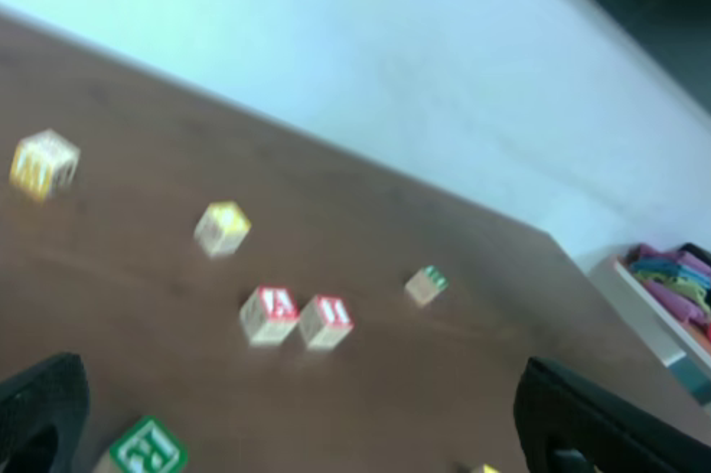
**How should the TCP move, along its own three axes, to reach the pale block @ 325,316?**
2.1 cm right; 16.3 cm down; 22.6 cm forward.

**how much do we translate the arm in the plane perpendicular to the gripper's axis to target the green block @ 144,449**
7.2 cm left; 12.6 cm down.

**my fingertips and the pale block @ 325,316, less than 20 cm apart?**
No.

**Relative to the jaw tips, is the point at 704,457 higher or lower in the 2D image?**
Lower.

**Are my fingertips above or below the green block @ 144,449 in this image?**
Above.

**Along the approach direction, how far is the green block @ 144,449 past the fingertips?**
Roughly 7.9 cm.

